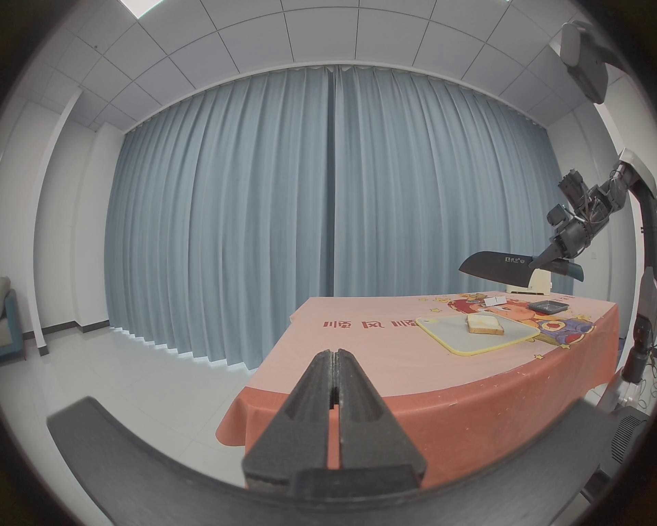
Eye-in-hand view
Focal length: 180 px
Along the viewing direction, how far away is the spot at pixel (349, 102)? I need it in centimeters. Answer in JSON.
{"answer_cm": 117.9}
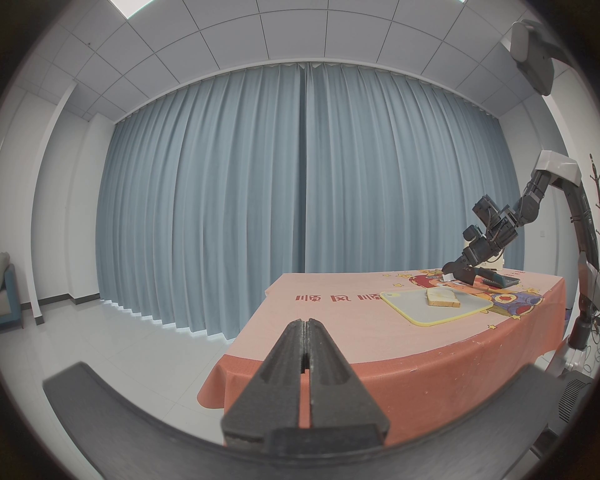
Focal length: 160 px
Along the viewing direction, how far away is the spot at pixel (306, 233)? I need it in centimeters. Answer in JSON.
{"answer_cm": 115.9}
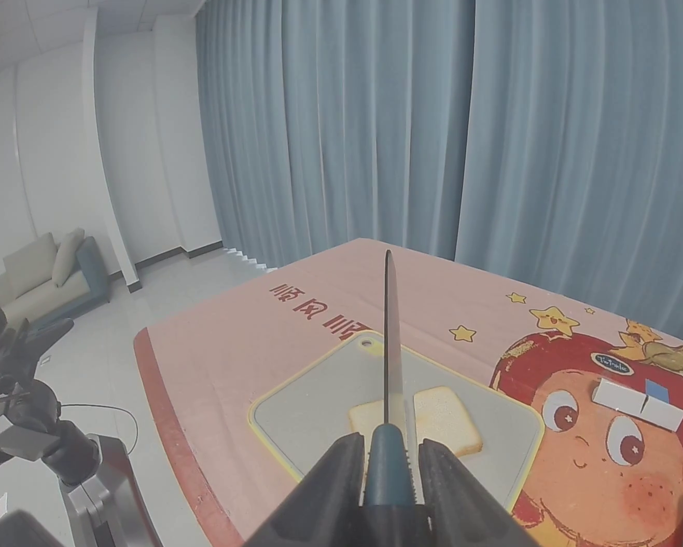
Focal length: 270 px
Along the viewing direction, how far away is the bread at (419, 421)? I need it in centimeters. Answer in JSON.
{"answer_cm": 21.7}
